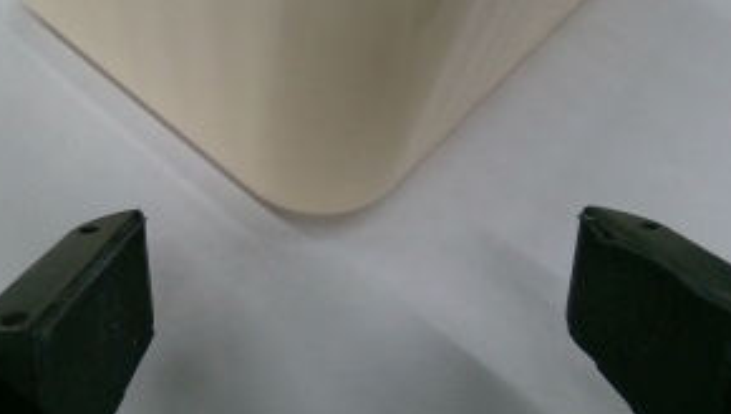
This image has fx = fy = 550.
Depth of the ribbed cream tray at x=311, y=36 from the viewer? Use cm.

7.8 centimetres

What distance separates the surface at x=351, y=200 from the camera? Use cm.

11.7 centimetres

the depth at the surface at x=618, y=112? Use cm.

17.9 centimetres

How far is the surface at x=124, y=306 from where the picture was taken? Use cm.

7.7 centimetres

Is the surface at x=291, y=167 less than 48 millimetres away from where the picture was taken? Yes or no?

No

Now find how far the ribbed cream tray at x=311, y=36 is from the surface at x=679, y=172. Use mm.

136 millimetres

